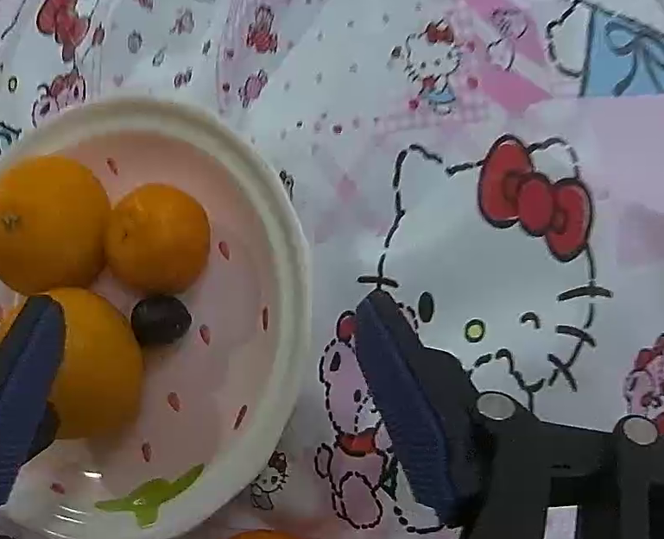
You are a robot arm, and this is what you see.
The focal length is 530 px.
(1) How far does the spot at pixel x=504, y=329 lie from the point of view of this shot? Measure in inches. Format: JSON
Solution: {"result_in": 6.5}
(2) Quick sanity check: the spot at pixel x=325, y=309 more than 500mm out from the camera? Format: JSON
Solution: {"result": false}
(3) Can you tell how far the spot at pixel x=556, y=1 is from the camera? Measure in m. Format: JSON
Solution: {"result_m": 0.178}
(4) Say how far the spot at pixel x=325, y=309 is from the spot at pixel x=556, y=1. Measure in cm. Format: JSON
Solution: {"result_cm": 14.9}
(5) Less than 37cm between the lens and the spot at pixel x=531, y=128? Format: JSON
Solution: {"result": true}
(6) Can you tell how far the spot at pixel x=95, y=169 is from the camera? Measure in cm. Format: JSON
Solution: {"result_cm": 22.3}
